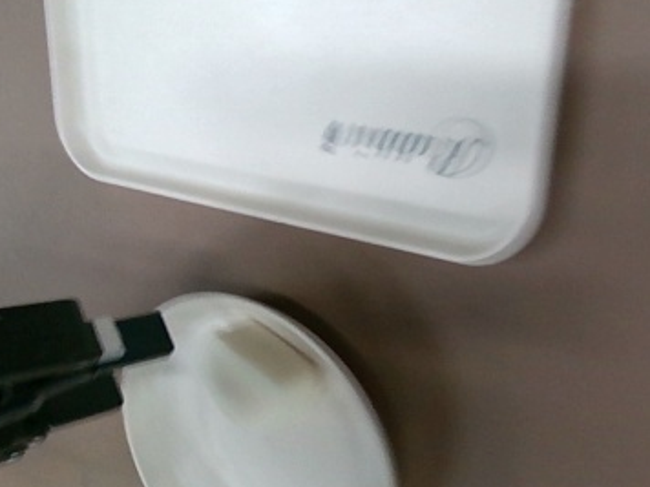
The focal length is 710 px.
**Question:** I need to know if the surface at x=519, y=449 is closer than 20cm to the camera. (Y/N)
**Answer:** N

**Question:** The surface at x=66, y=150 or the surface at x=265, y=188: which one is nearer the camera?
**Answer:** the surface at x=265, y=188

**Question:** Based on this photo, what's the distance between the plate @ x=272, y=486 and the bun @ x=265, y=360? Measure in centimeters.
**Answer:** approx. 8.3cm

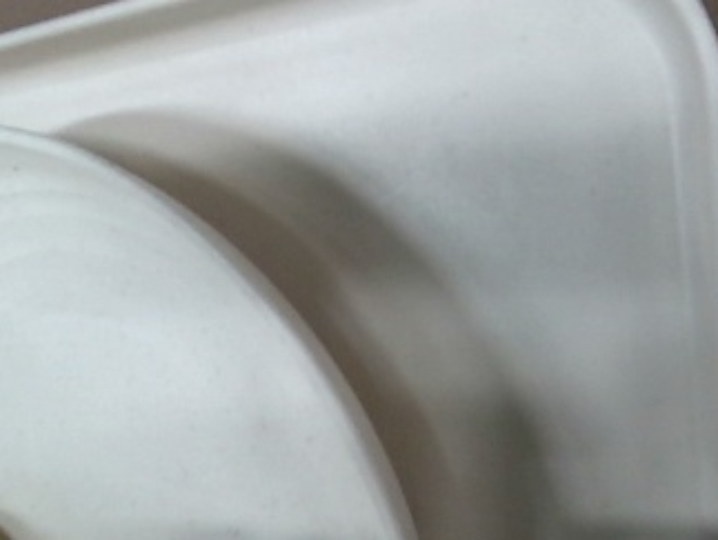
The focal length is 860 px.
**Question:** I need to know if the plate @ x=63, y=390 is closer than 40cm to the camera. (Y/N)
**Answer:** Y

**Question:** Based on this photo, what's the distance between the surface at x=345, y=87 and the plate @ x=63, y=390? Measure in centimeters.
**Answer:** approx. 9.5cm

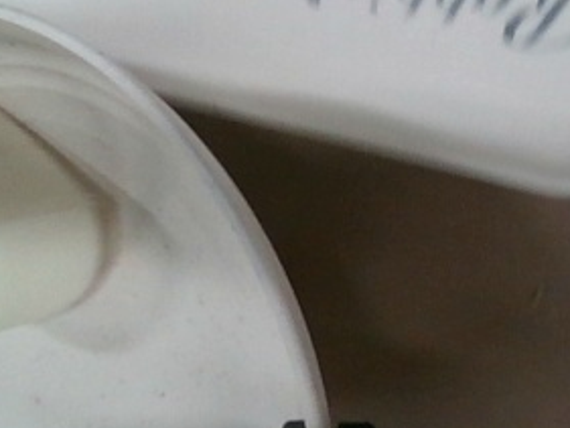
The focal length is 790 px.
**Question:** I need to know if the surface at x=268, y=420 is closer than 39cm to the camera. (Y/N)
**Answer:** Y

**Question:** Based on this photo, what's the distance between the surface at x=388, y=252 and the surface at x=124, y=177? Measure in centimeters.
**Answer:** approx. 7.6cm

